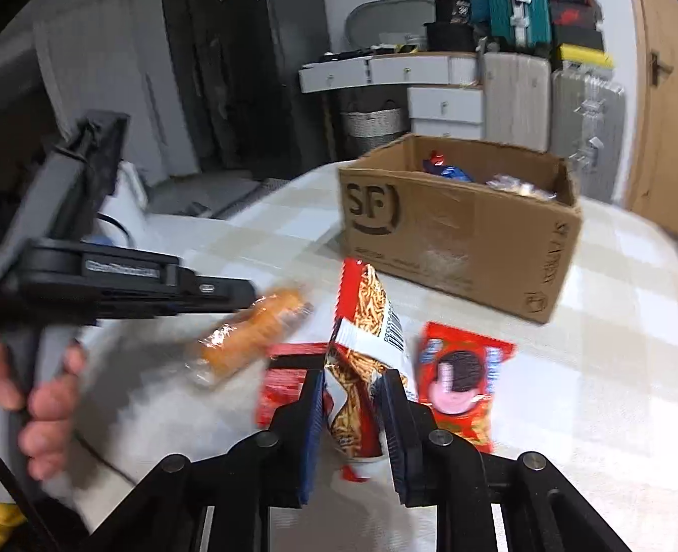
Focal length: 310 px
Calculate the distance from the spot at pixel (434, 74) to the spot at pixel (456, 216). In centimeters, please. Roughly is fine.
162 centimeters
Calculate the distance from the spot at pixel (440, 374) to the red cartoon snack pack at (465, 379). In centimeters, please. Roughly is fine.
2 centimeters
Calculate the distance from the spot at pixel (419, 257) to the flat red pack at (283, 385). In centimeters, please. Roughly is fine.
18 centimeters
Calculate the distance from the spot at pixel (404, 106) to the spot at pixel (494, 328). In centimeters, please. Roughly is fine.
184 centimeters
